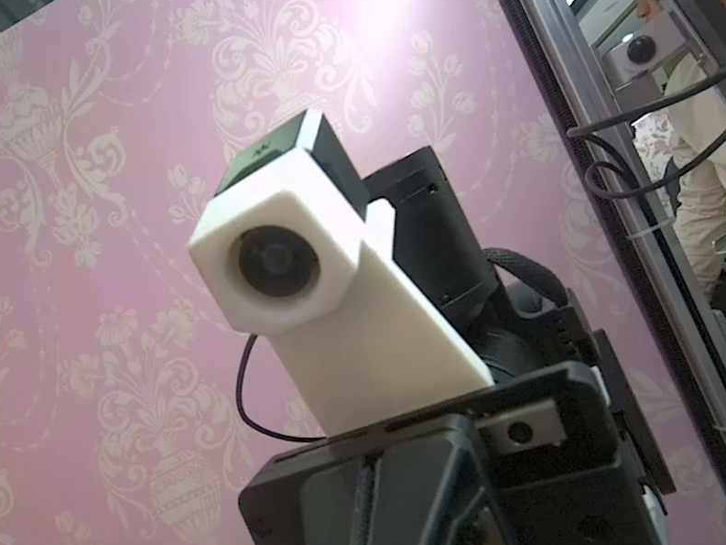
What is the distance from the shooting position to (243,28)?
700 mm

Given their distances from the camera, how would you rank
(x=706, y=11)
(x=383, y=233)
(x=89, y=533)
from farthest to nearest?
1. (x=89, y=533)
2. (x=706, y=11)
3. (x=383, y=233)

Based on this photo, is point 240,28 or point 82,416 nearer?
point 82,416

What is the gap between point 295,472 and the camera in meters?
0.170

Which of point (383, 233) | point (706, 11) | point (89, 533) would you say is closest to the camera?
point (383, 233)

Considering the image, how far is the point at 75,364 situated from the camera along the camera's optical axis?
64.9 centimetres

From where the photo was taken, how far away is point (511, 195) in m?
0.705

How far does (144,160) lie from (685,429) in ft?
2.063

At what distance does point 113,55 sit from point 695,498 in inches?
29.92

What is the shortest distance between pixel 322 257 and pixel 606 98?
60.4cm

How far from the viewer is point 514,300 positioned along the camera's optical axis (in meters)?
0.293

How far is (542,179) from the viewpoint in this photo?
70.9 cm

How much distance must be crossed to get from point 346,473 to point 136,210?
1.905 feet

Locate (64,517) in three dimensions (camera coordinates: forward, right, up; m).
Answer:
(0.632, -0.341, -0.260)

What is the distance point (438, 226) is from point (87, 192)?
552 millimetres

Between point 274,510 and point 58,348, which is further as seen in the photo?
point 58,348

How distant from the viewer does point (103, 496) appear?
2.095 feet

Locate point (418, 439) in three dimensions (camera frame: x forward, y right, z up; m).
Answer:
(0.162, 0.013, -0.041)

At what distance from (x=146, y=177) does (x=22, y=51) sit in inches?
7.98

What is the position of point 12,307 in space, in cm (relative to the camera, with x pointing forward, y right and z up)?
(64.9, -40.4, -3.5)

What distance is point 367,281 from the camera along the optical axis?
16.7 centimetres

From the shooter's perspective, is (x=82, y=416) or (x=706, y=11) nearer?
(x=706, y=11)

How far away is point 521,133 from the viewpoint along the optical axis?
0.712 metres
